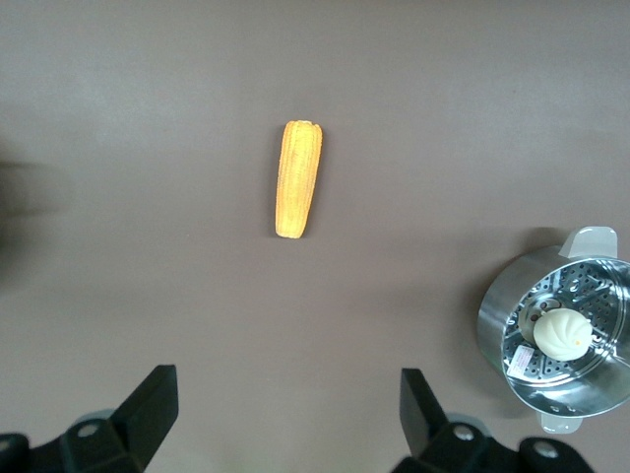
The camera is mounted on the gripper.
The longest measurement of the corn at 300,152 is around 5.9 inches.
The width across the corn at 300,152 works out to 1.8 inches.
